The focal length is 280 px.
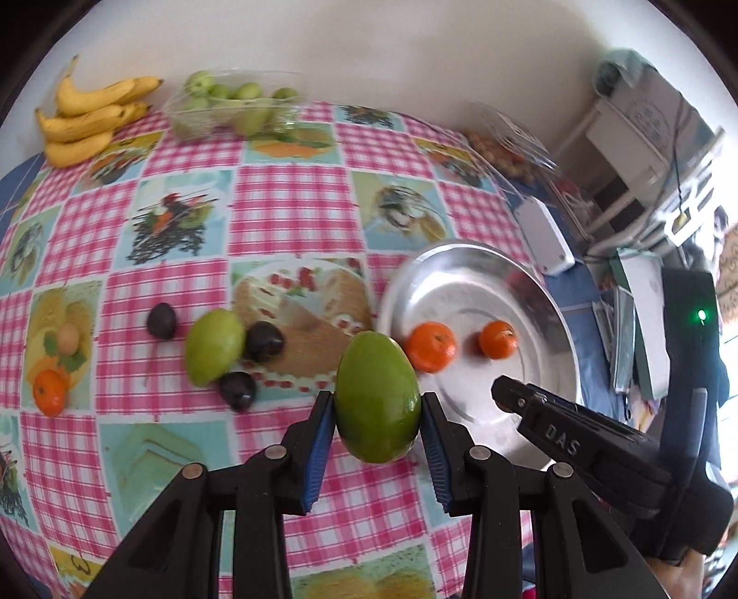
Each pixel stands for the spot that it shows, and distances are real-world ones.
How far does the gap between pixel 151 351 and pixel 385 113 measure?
465mm

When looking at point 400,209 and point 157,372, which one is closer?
point 157,372

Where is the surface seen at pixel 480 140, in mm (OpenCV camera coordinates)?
(197, -343, 418)

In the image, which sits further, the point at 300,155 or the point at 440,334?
the point at 300,155

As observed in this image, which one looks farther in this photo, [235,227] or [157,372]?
[235,227]

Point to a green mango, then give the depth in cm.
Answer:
[376,396], 10.3 cm

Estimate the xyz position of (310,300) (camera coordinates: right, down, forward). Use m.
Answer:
(-0.050, -0.019, 0.218)

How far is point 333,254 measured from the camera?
24.0 cm

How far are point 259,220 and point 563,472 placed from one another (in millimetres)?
270

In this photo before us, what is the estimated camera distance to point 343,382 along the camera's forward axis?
4.32 inches

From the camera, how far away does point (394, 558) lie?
157 millimetres

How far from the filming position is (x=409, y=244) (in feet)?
0.897

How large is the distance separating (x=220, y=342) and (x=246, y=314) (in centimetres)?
4.7

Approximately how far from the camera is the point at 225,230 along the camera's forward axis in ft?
0.705

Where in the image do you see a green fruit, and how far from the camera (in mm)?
(212, 346), 152 mm

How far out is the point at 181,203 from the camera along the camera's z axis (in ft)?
0.684

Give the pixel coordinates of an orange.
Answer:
[48,398]

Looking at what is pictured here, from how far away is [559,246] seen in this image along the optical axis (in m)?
0.310

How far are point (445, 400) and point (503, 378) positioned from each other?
60 mm

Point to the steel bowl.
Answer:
[544, 295]

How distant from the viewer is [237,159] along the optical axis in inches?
9.69
